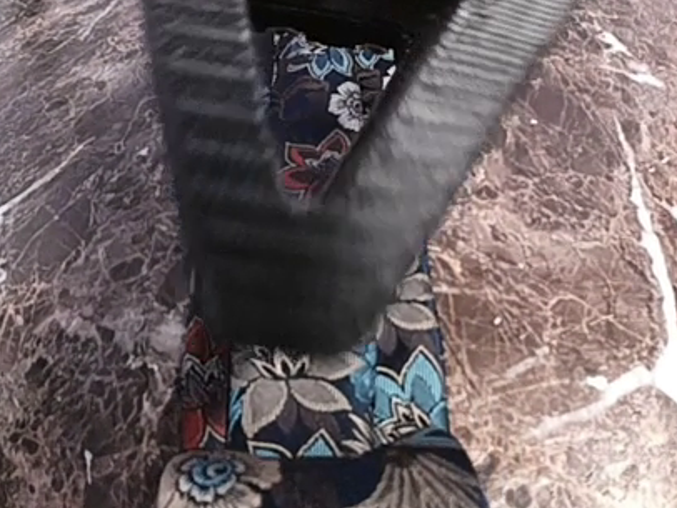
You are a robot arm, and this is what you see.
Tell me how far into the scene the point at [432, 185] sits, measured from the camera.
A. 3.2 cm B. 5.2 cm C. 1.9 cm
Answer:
B. 5.2 cm
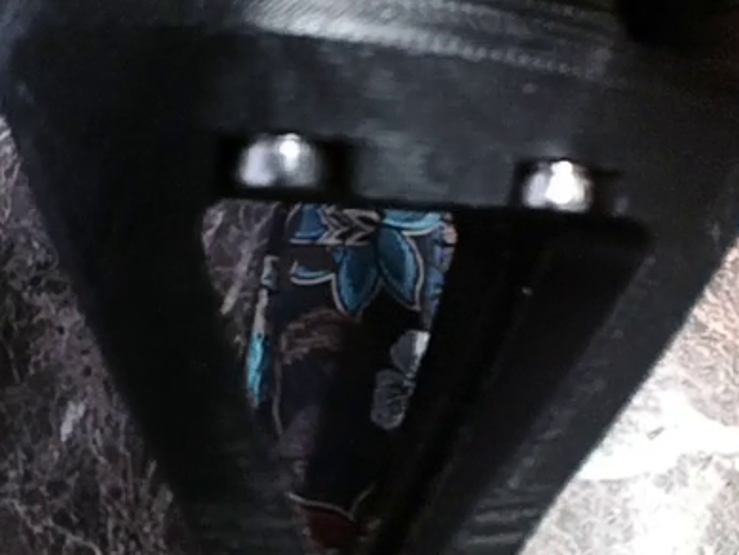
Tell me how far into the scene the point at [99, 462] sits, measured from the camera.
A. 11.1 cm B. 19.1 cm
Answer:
A. 11.1 cm
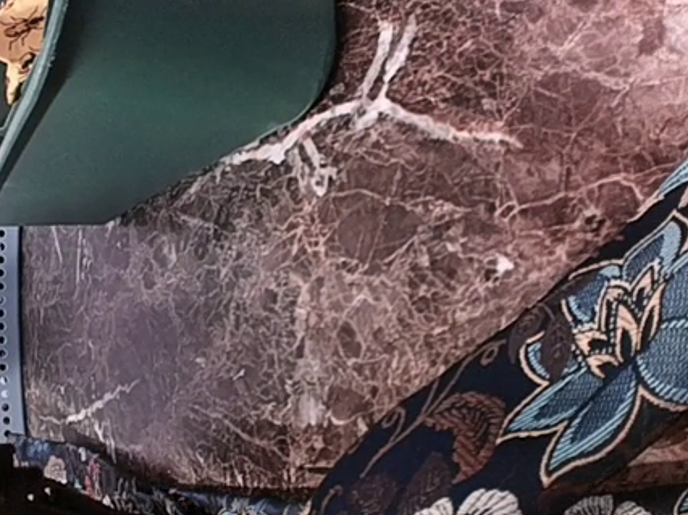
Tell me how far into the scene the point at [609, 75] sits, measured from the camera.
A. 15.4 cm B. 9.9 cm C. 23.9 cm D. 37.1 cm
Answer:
B. 9.9 cm
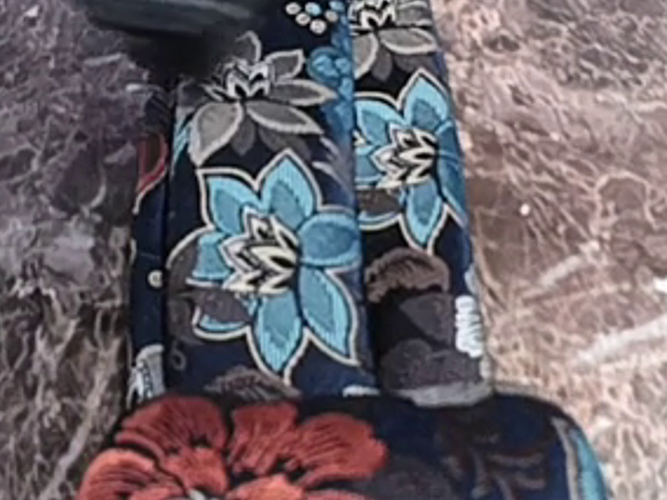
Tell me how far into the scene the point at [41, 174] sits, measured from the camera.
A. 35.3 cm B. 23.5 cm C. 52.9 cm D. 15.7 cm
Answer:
D. 15.7 cm
